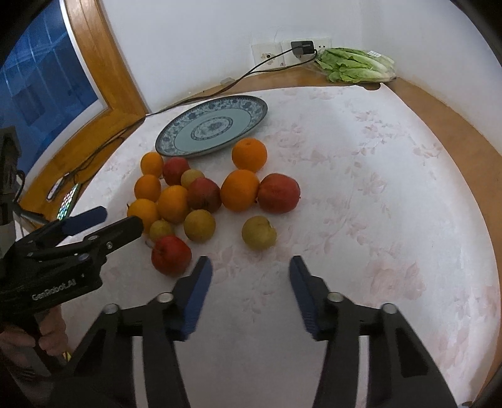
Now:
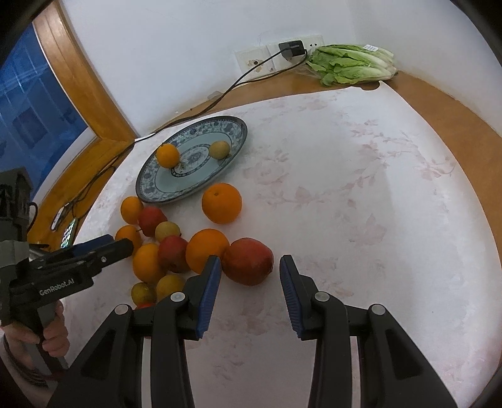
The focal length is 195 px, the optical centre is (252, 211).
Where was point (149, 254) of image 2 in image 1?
[178, 192]
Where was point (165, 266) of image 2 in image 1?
[196, 203]
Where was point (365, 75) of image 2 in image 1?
[367, 76]
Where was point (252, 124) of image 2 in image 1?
[269, 104]
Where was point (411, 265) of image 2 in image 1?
[409, 211]
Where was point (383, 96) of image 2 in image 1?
[383, 95]
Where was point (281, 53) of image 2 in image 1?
[292, 51]
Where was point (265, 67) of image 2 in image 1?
[276, 62]
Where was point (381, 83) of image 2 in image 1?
[382, 85]
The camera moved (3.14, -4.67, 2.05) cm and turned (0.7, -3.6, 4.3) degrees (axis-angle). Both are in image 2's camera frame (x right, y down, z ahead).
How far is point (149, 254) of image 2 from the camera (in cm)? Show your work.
Same point in image 1: (178, 192)
Lens distortion: too large to triangulate
Depth by eye ≈ 14.7 cm
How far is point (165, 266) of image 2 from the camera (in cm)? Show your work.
Same point in image 1: (196, 203)
Lens distortion: too large to triangulate
Depth by eye ≈ 14.1 cm
